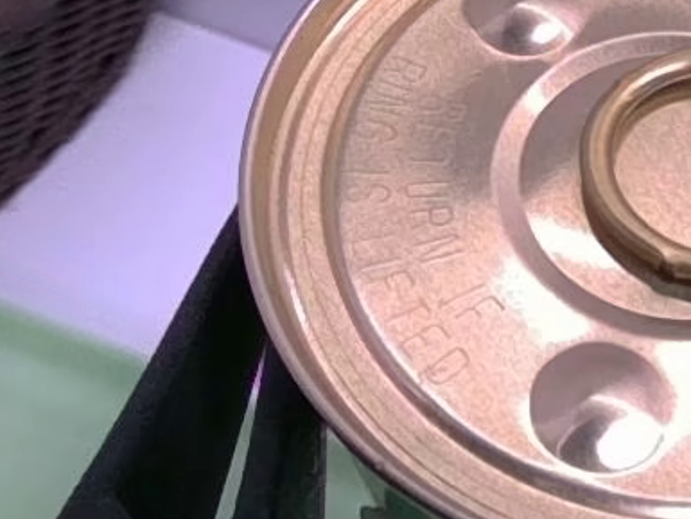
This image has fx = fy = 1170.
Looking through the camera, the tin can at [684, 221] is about 0.089 meters away.
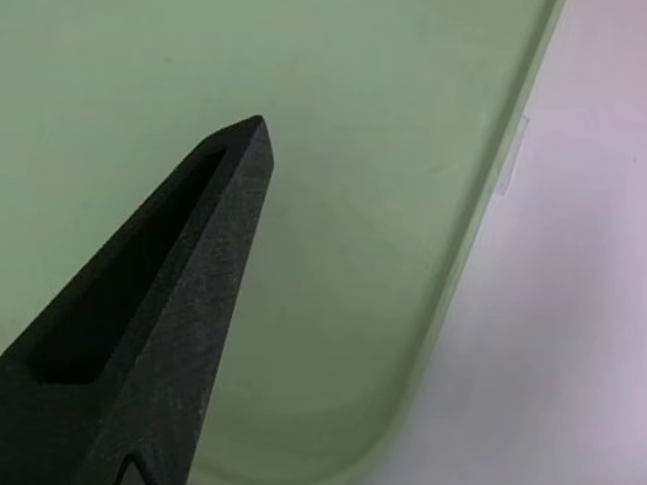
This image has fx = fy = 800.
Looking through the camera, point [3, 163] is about 0.261 meters away.
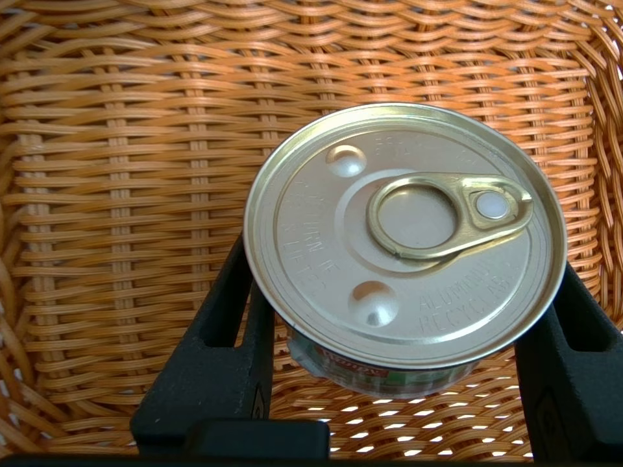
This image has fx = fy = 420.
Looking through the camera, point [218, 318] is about 0.096 meters away.
